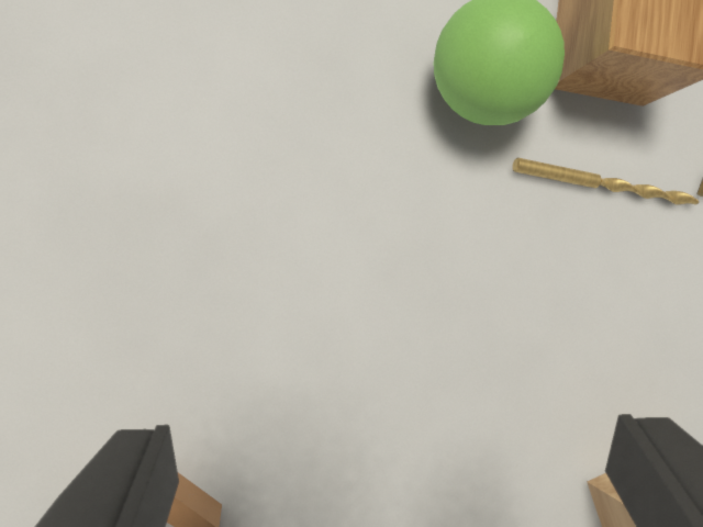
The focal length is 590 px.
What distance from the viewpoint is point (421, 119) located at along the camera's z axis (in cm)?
21.6

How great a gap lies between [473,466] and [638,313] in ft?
0.288

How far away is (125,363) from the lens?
197 mm

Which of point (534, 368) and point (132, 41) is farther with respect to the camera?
point (534, 368)

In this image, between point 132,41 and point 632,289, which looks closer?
point 132,41

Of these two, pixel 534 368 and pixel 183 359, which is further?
pixel 534 368

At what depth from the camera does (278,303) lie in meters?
0.206

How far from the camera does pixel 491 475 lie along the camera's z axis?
8.56 inches

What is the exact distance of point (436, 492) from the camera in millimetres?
214

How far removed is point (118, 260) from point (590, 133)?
0.181 metres

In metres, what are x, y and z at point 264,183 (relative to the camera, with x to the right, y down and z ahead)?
(-0.031, -0.028, 0.206)

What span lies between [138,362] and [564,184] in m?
0.168

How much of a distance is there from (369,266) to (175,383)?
3.09 inches

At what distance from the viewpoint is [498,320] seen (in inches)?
8.63

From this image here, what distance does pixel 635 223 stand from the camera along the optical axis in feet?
0.754

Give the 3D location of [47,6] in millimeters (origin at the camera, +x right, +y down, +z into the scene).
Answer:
(-101, -86, 195)

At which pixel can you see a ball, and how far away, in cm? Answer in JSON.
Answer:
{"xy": [499, 59], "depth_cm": 17.9}

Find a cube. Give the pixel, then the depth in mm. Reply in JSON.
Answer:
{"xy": [631, 47], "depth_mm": 187}

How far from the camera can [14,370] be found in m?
0.191
